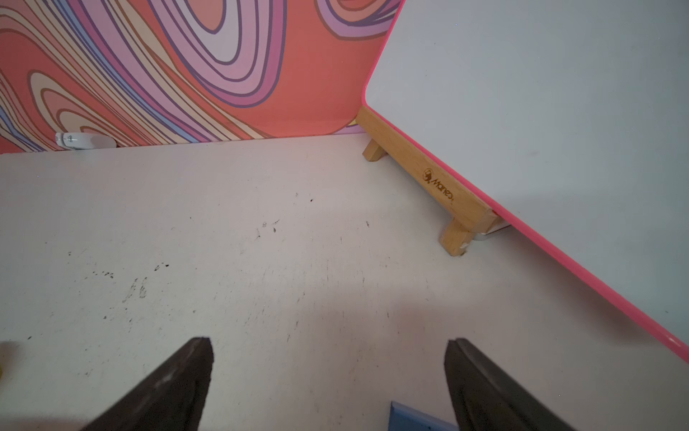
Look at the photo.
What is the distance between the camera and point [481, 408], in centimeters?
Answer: roughly 7.8cm
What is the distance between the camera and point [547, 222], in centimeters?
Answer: roughly 16.2cm
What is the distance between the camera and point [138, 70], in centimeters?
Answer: roughly 36.7cm
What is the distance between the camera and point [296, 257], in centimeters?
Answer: roughly 22.6cm
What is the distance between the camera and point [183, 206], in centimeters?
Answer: roughly 28.4cm
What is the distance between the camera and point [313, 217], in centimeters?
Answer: roughly 26.3cm
